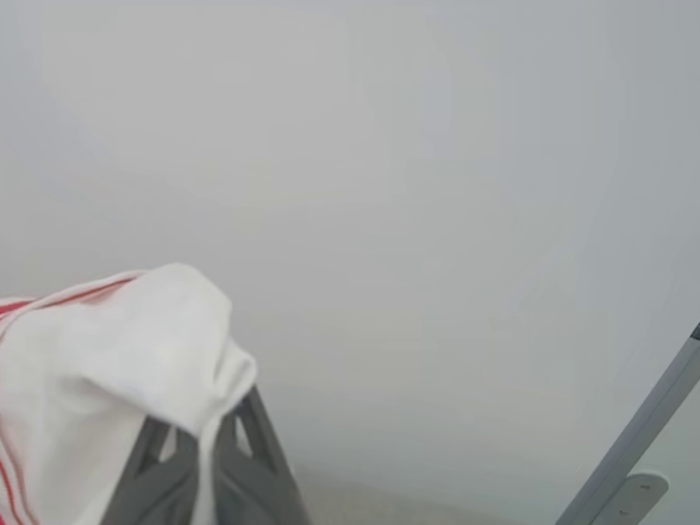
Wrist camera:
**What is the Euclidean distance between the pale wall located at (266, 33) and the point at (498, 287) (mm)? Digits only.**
287

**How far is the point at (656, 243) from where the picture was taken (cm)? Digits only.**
52

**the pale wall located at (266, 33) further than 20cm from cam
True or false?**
True.

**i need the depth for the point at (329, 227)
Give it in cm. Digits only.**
53

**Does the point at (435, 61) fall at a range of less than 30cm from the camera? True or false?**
False.

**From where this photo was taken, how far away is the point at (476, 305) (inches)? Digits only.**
22

